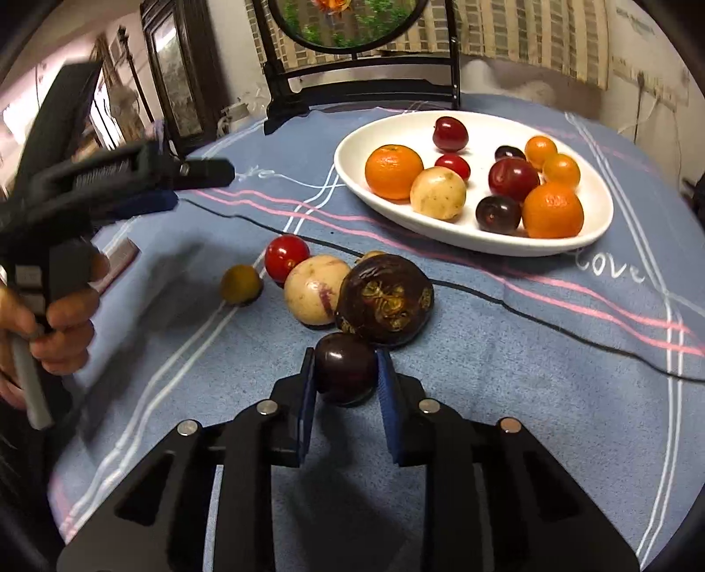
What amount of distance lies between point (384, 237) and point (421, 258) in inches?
1.28

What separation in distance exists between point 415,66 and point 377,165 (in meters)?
0.99

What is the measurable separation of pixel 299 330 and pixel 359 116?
1.297ft

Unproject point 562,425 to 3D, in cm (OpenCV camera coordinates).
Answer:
(9.9, 6.4, 8.4)

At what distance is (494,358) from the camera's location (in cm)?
11.6

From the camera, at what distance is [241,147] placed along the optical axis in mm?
400

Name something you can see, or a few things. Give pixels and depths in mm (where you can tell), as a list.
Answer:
- pale yellow fruit (315, 291): 133 mm
- large dark purple fruit (384, 299): 117 mm
- small dark plum (346, 368): 106 mm
- red tomato (287, 255): 160 mm
- white oval plate (353, 176)
- small olive-yellow fruit (241, 284): 161 mm

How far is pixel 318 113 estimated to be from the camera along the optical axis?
0.44 m

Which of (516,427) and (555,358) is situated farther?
(555,358)

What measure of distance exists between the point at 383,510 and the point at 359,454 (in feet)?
0.09

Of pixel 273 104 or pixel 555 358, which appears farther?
pixel 273 104

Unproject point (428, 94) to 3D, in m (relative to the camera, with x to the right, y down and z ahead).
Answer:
(0.130, -0.316, 0.348)

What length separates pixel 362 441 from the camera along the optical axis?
10.5 centimetres

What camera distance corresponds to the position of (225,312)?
0.553 feet

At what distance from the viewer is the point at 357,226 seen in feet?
0.64

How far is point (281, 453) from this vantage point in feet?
0.20

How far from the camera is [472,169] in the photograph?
223mm

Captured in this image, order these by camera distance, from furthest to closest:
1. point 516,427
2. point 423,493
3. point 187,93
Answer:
point 187,93 → point 423,493 → point 516,427
